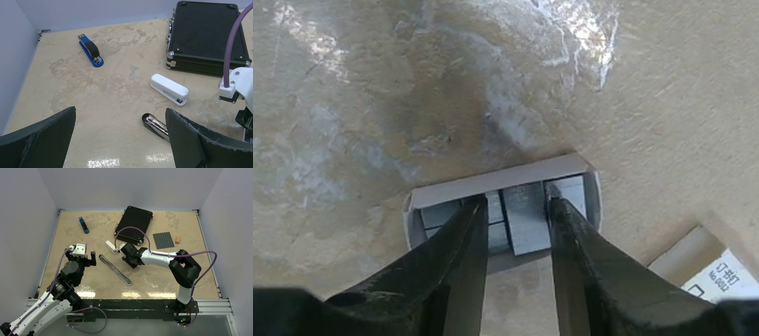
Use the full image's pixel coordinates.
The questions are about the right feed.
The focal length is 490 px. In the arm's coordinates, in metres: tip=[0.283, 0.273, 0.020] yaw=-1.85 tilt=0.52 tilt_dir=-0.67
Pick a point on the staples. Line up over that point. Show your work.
Staples: at (522, 214)
Spot straight below the gripper: (513, 201)
Error right in the picture ≈ 0.003 m
Error up in the picture ≈ -0.005 m
Picture right, in the arm's axes = (cos(yaw), sin(yaw)) = (cos(-1.85), sin(-1.85)) = (-0.276, -0.961)
Picture up, in the arm's axes = (-sin(yaw), cos(yaw)) = (0.961, -0.276)
Move = error right × picture right + error up × picture up = 0.003 × (-0.276, -0.961) + (-0.005) × (0.961, -0.276) = (-0.006, -0.002) m
New position = tip + move = (0.283, 0.273) + (-0.006, -0.002) = (0.277, 0.271) m
Distance to move = √((-0.006)² + (-0.002)²) = 0.006 m
Lined up before moving (within 0.02 m)? 0.006 < 0.02, so yes
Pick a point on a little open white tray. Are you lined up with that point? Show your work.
Little open white tray: at (499, 187)
Spot straight below the gripper: (513, 201)
Error right in the picture ≈ -0.004 m
Error up in the picture ≈ 0.005 m
Picture right, in the arm's axes = (cos(yaw), sin(yaw)) = (cos(-1.85), sin(-1.85)) = (-0.276, -0.961)
Picture up, in the arm's axes = (-sin(yaw), cos(yaw)) = (0.961, -0.276)
Move = error right × picture right + error up × picture up = -0.004 × (-0.276, -0.961) + 0.005 × (0.961, -0.276) = (0.006, 0.002) m
New position = tip + move = (0.283, 0.273) + (0.006, 0.002) = (0.289, 0.275) m
Distance to move = √(0.006² + 0.002²) = 0.006 m
Lined up (within 0.02 m)? 0.006 < 0.02, so yes
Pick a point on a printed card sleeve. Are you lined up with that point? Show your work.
Printed card sleeve: at (706, 273)
Spot straight below the gripper: (513, 201)
Error right in the picture ≈ 0.066 m
Error up in the picture ≈ -0.032 m
Picture right, in the arm's axes = (cos(yaw), sin(yaw)) = (cos(-1.85), sin(-1.85)) = (-0.276, -0.961)
Picture up, in the arm's axes = (-sin(yaw), cos(yaw)) = (0.961, -0.276)
Move = error right × picture right + error up × picture up = 0.066 × (-0.276, -0.961) + (-0.032) × (0.961, -0.276) = (-0.049, -0.055) m
New position = tip + move = (0.283, 0.273) + (-0.049, -0.055) = (0.234, 0.218) m
Distance to move = √((-0.049)² + (-0.055)²) = 0.074 m
Lined up (within 0.02 m)? 0.074 ≥ 0.02, so no
